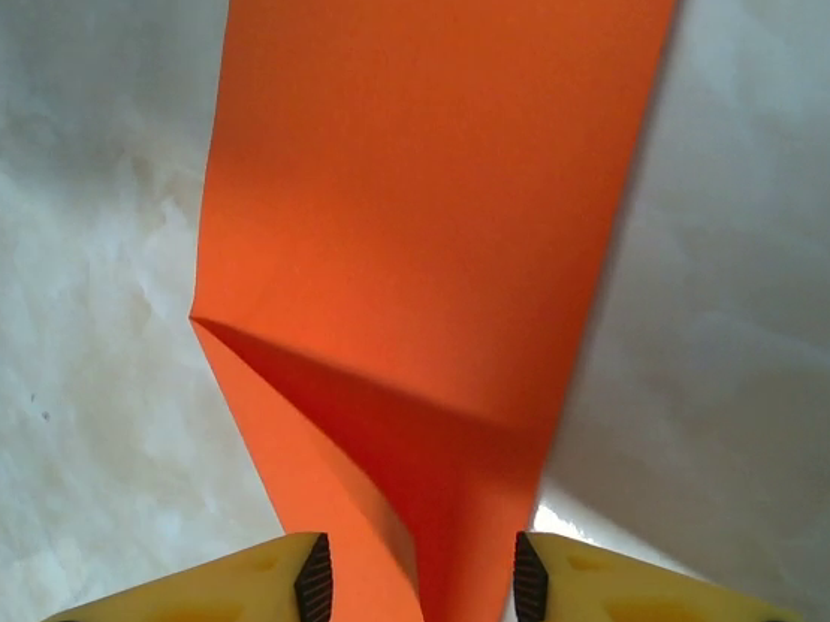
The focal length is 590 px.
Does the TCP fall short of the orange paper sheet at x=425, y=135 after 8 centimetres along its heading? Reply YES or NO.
NO.

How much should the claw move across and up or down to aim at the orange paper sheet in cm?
right: 0.1, up: 5.9

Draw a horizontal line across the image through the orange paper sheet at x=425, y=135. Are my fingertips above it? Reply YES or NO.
NO.

